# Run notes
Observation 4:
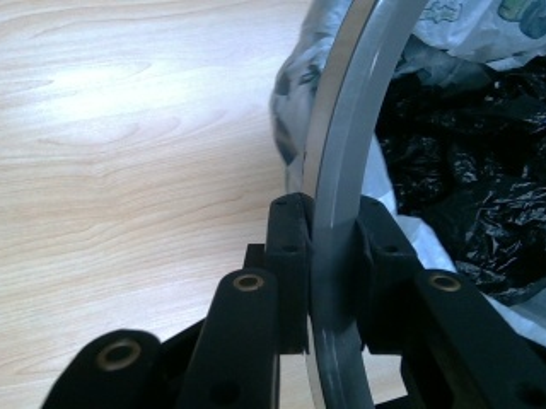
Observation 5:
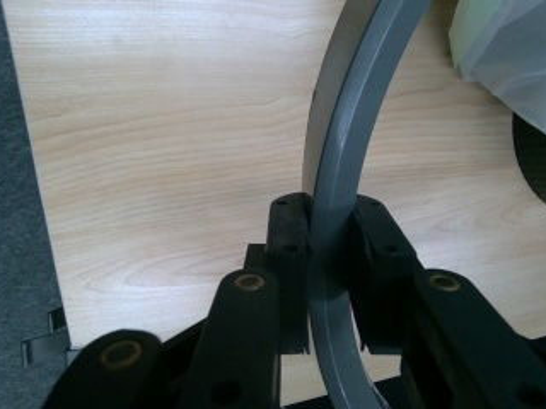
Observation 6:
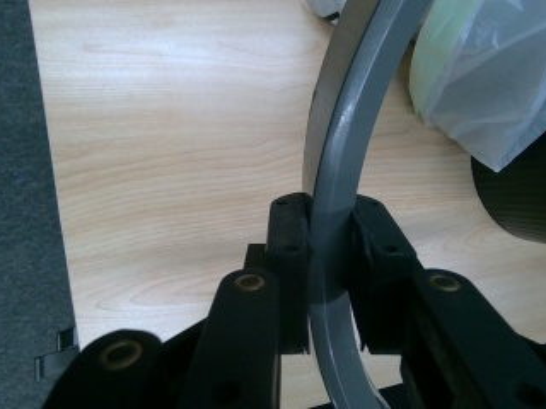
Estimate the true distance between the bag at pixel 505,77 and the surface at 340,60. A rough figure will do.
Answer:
About 10 inches apart.
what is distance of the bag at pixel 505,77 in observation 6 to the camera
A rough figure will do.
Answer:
The camera is 11 inches from the bag at pixel 505,77 in observation 6.
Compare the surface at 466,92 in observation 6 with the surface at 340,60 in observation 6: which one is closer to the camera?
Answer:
The nearer one is the surface at 340,60 in observation 6.
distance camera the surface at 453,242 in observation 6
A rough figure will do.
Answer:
Somewhere near 16 inches.
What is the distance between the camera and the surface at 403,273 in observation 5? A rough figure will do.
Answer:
3 inches, roughly.
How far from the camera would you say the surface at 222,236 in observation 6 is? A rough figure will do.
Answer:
The depth is 14 inches.
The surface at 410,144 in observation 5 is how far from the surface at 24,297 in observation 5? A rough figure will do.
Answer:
approx 36 inches
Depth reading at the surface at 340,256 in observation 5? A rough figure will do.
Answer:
It's about 4 inches away.
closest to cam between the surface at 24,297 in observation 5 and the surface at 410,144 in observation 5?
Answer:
That's the surface at 410,144 in observation 5.
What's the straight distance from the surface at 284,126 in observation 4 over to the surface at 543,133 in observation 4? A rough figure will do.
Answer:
Straight line: 7 inches.
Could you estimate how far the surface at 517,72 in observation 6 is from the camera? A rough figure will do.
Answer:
Roughly 10 inches from the viewpoint.
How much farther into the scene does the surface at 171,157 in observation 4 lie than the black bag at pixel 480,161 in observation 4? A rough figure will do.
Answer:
6 inches.
